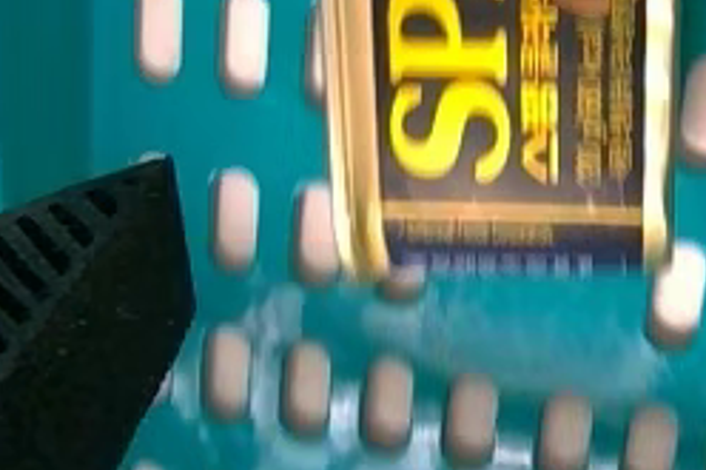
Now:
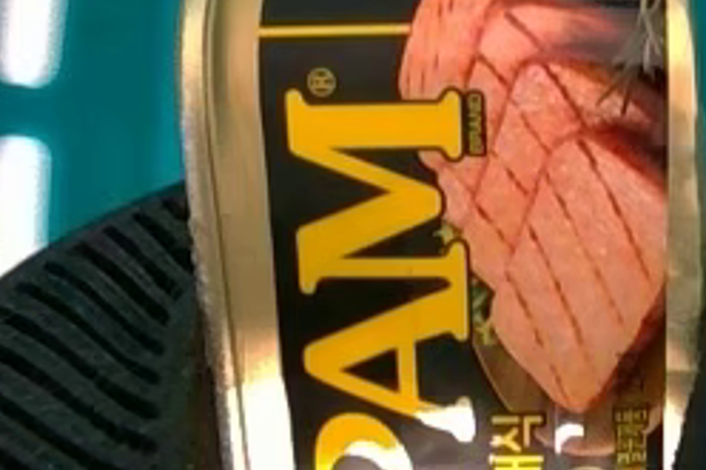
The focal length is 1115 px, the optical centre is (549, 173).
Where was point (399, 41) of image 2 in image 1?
moved
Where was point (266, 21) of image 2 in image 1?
moved
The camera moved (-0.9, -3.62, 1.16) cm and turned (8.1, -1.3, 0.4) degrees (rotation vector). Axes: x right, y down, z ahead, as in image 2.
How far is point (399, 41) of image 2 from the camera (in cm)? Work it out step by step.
Same point in image 1: it moved, so can't triangulate
Estimated depth ≈ 10.3 cm
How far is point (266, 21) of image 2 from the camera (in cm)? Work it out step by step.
Same point in image 1: it moved, so can't triangulate
Estimated depth ≈ 10.3 cm
